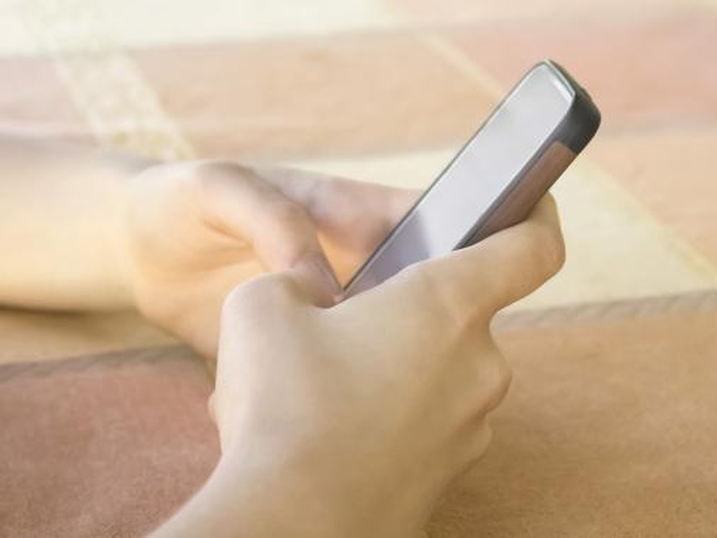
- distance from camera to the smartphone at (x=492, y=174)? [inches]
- Roughly 27.5 in.
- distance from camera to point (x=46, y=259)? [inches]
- Roughly 32.0 in.
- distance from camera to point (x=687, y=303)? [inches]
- Roughly 33.5 in.
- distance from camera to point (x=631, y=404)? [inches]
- Roughly 30.2 in.
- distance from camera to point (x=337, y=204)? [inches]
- Roughly 29.7 in.
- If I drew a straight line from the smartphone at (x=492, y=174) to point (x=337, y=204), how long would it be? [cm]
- Straight line: 7.8 cm.
